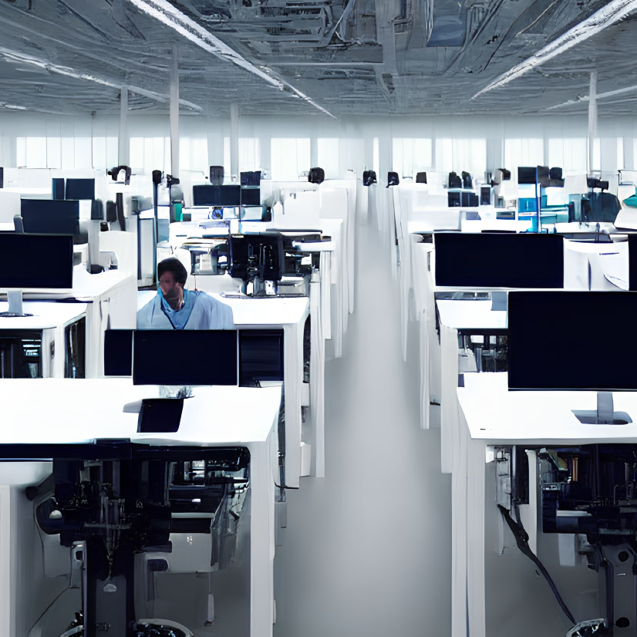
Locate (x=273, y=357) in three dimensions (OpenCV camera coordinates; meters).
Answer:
(-0.24, 0.21, 5.83)

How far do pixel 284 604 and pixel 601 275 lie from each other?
4436mm

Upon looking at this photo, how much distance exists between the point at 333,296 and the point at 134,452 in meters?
7.47

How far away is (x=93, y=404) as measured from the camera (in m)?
3.73

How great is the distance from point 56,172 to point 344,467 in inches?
525

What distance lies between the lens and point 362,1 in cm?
1049

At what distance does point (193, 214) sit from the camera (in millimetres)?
15275

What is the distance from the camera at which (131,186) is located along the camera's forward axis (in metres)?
16.3

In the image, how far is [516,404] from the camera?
3.65 m

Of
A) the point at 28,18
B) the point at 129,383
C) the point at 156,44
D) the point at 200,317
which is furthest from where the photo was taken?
the point at 156,44

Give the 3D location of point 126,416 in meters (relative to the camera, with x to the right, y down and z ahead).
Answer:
(-0.62, 0.32, 3.50)

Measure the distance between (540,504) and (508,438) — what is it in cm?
34

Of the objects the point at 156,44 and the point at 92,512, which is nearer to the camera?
the point at 92,512

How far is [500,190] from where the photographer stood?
20.9m

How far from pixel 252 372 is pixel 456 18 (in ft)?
22.7

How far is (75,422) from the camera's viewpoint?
3433 mm

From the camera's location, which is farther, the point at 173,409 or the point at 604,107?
the point at 604,107

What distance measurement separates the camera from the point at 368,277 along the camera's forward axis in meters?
17.4

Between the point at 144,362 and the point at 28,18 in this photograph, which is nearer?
the point at 144,362

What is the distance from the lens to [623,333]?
3376mm

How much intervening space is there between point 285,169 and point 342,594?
30.2m

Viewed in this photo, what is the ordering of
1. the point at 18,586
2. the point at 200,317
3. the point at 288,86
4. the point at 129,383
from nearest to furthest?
1. the point at 18,586
2. the point at 129,383
3. the point at 200,317
4. the point at 288,86

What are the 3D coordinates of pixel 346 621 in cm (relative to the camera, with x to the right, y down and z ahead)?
(11, 119, 417)
